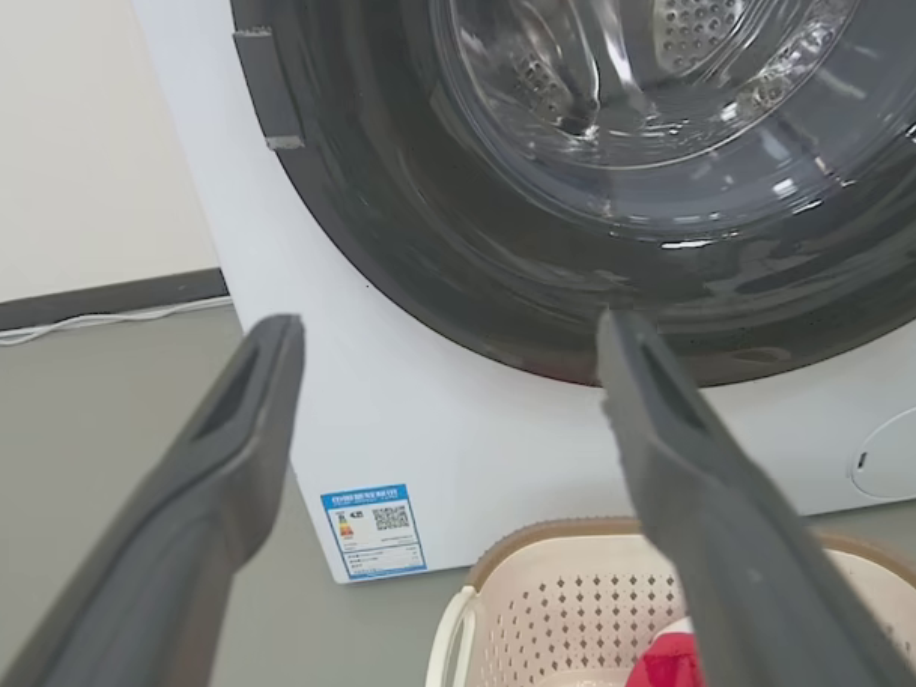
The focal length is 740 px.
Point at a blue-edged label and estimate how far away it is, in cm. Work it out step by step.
Position in the image: (367, 514)
Endpoints: (336, 541), (414, 522)
Span in the image = √((414 - 336)² + (541 - 522)²) = 80 px
True span ≈ 6.7 cm
Depth = focal length × true span / span in the image = 740 × 6.7 / 80 = 62.0 cm
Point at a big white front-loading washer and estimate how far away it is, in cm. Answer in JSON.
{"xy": [662, 3], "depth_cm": 42.6}
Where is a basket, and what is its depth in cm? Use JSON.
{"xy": [561, 608], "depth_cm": 53.7}
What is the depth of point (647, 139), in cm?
46.0
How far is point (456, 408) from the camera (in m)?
0.53
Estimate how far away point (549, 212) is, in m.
0.45
